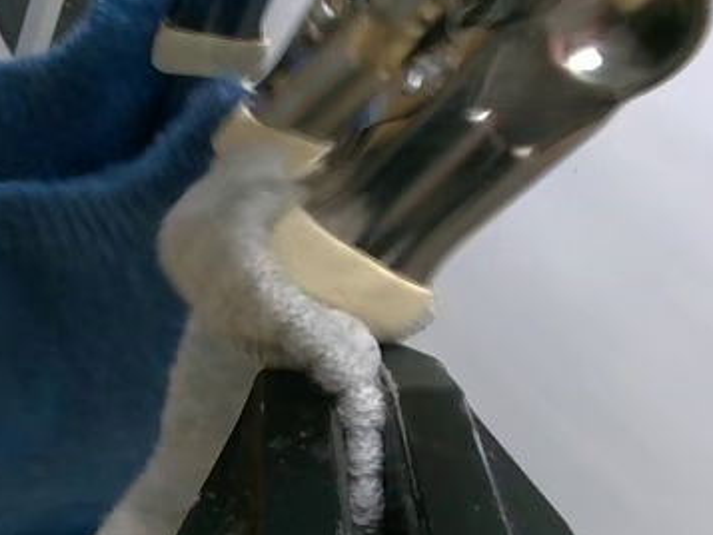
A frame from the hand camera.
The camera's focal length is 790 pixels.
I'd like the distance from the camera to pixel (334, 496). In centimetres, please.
About 6.5 centimetres.
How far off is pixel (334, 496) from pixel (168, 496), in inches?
They're about 1.2 inches apart.
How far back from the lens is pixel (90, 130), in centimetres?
It's 14.5 centimetres away.
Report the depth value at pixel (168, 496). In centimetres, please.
Somewhere near 8.6 centimetres.
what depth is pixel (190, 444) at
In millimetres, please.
About 85 millimetres from the camera.
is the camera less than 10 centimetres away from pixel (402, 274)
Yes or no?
yes
